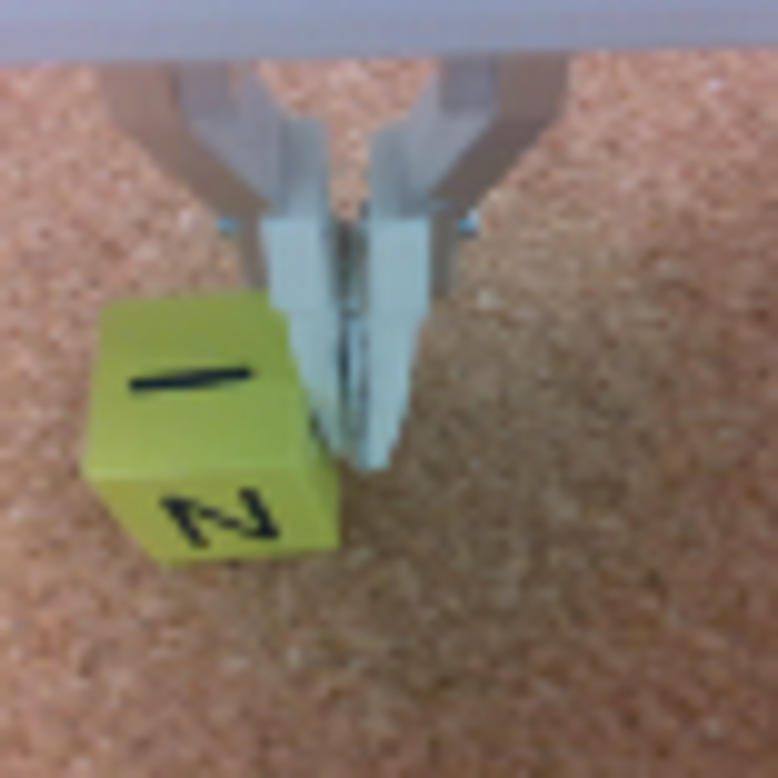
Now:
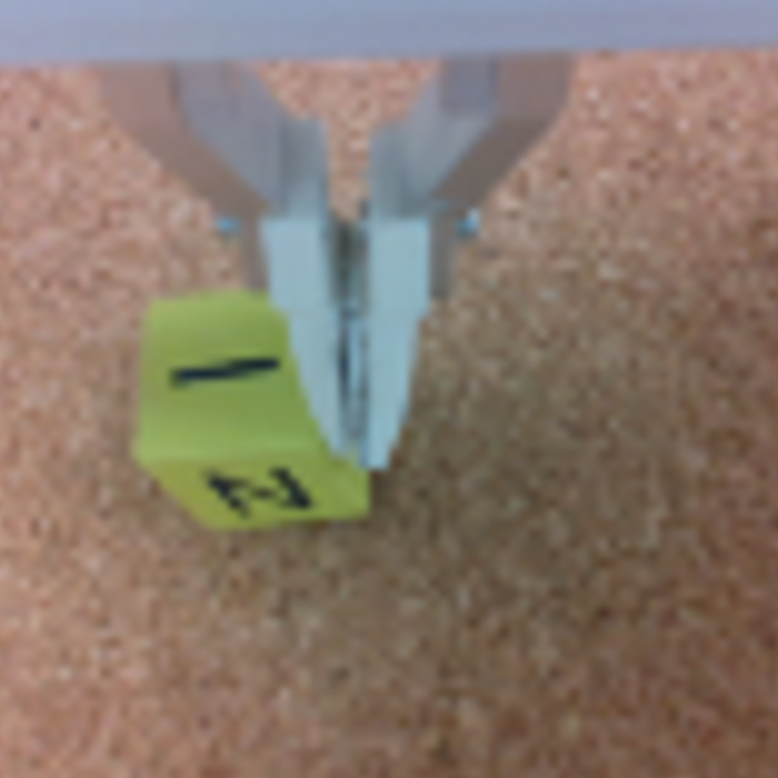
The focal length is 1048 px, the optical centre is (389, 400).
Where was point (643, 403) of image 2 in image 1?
[509, 443]
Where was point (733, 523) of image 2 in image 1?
[595, 580]
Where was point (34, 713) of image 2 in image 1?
out of view
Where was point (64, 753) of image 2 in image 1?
out of view
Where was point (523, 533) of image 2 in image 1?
[363, 583]
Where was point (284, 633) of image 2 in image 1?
[84, 688]
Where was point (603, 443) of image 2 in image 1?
[461, 486]
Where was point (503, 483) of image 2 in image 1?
[347, 527]
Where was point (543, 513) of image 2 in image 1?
[387, 562]
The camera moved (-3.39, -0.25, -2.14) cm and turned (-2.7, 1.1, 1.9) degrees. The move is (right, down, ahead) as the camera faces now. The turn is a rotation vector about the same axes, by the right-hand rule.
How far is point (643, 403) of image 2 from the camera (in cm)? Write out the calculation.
Match in image 1: (509, 443)
Lens distortion: small
With the camera's turn undone = (509, 443) rotated by (2.7, -1.1, -1.9) degrees = (489, 390)
Shift in x = 489 - 643 = -154 px
Pixels from centre = 489 - 389 = 100 px
Depth = (focal length * move right - pixels from centre * move ahead) / shift = (1048 * (-3.39) - 100 * (-2.14)) / (-154) = (-3552.72 - (-214)) / (-154) = -3338.72 / (-154) = 21.7 cm
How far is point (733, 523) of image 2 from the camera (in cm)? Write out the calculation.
Match in image 1: (595, 580)
Lens distortion: small
With the camera's turn undone = (595, 580) rotated by (2.7, -1.1, -1.9) degrees = (578, 522)
Shift in x = 578 - 733 = -155 px
Pixels from centre = 578 - 389 = 189 px
Depth = (focal length * move right - pixels from centre * move ahead) / shift = (1048 * (-3.39) - 189 * (-2.14)) / (-155) = (-3552.72 - (-404.46)) / (-155) = -3148.26 / (-155) = 20.3 cm
